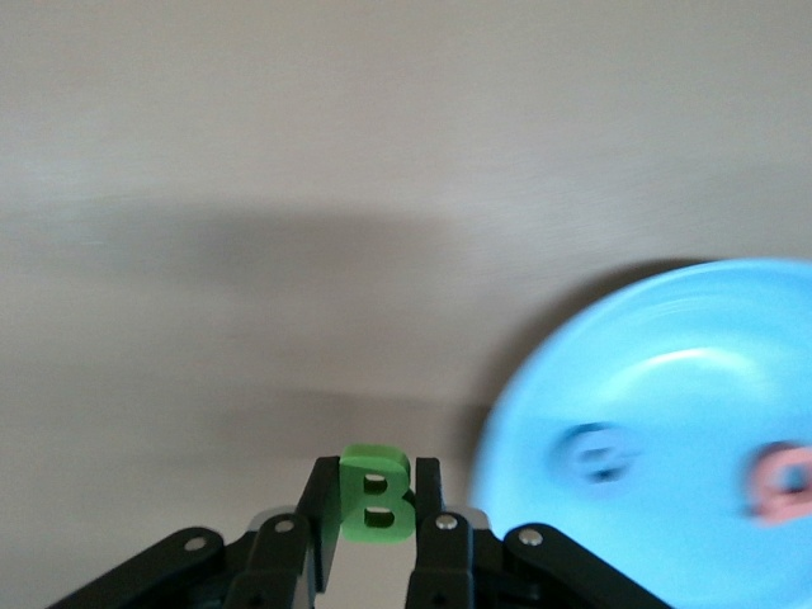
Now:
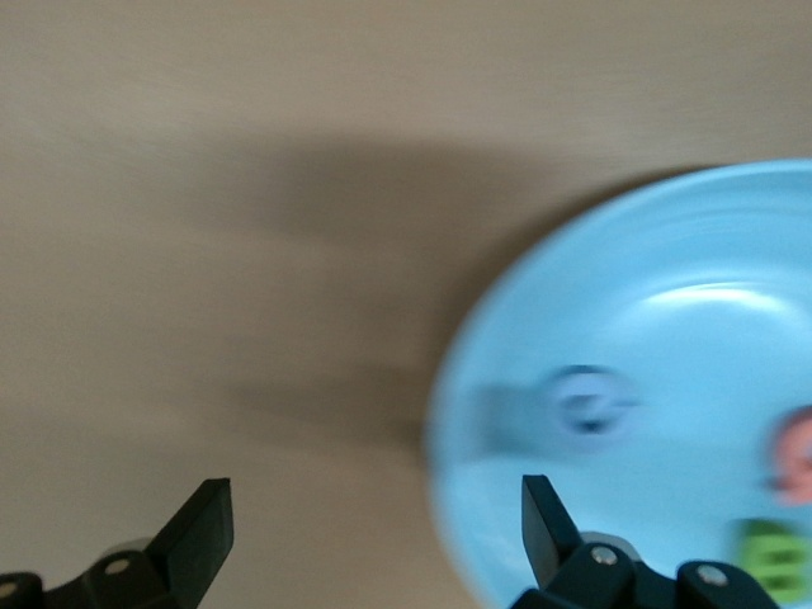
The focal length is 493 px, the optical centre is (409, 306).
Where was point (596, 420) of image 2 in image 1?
[608, 469]
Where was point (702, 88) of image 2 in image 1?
[667, 200]
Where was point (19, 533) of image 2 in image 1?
out of view
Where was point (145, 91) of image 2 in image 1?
[196, 201]
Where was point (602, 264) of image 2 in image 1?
[605, 340]
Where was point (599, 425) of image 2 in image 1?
[610, 473]
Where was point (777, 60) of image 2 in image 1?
[717, 182]
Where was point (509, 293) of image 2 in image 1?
[536, 369]
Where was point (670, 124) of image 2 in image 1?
[646, 228]
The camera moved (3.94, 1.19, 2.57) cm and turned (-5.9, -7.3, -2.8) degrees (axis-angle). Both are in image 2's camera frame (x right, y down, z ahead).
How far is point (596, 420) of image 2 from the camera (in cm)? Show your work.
Match in image 1: (608, 469)
Lens distortion: small
Without the rotation = (608, 469) rotated by (5.9, 7.3, 2.8) degrees = (671, 434)
Disparity in x = 671 - 596 = 75 px
Pixels from centre = 671 - 409 = 262 px
Depth = (focal length · move right - pixels from centre · move ahead) / disparity = (493 · 3.94 - 262 · 2.57) / 75 = (1942.42 - 673.34) / 75 = 1269.08 / 75 = 16.9 cm
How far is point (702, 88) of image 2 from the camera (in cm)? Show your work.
Match in image 1: (667, 200)
Lens distortion: small
Without the rotation = (667, 200) rotated by (5.9, 7.3, 2.8) degrees = (769, 150)
Disparity in x = 769 - 702 = 67 px
Pixels from centre = 769 - 409 = 360 px
Depth = (focal length · move right - pixels from centre · move ahead) / disparity = (493 · 3.94 - 360 · 2.57) / 67 = (1942.42 - 925.2) / 67 = 1017.22 / 67 = 15.2 cm
